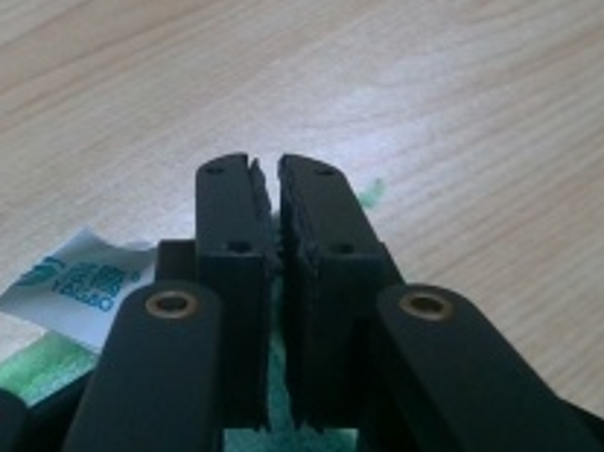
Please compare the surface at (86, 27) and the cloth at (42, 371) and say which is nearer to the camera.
The cloth at (42, 371).
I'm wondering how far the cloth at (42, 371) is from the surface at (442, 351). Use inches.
3.0 in.
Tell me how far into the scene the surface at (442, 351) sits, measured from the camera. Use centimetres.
7.0 cm.
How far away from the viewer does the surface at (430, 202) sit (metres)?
0.152 m.
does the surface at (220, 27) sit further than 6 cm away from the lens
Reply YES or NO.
YES.
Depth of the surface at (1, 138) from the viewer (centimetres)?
13.5 cm.
